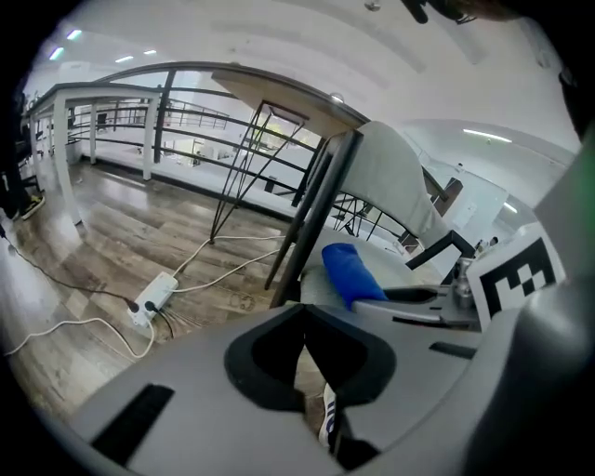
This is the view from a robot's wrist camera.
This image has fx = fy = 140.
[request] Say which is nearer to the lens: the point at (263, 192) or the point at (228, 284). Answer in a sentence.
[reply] Weighing the point at (263, 192) against the point at (228, 284) for camera distance, the nearer is the point at (228, 284).
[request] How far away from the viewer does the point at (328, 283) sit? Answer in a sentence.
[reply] Relative to the camera, the point at (328, 283) sits at a depth of 194 mm.
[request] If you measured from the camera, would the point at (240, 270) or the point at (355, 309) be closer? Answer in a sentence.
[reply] Of the point at (240, 270) and the point at (355, 309), the one in front from the camera's view is the point at (355, 309).
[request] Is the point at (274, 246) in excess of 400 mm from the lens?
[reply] yep
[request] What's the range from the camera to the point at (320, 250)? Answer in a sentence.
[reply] In this image, the depth of the point at (320, 250) is roughly 261 mm.
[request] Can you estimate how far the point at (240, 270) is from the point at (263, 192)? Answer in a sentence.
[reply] A string stretched from the point at (263, 192) to the point at (240, 270) would measure 814 mm.
